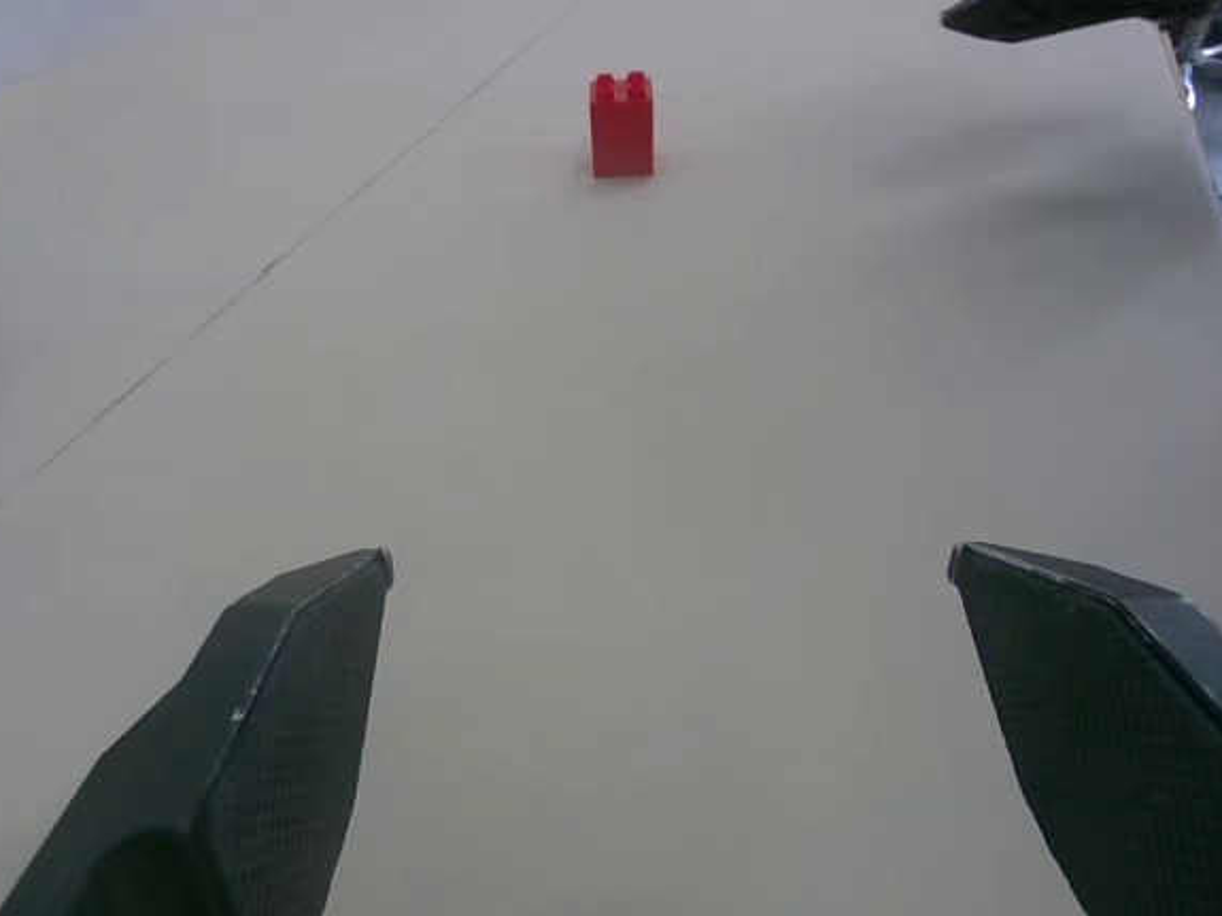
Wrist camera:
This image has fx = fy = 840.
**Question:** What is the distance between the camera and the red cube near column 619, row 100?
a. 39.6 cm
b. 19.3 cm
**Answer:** a

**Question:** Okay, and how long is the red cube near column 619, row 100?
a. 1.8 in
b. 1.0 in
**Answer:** a

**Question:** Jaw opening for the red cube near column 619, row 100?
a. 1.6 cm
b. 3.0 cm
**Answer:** b

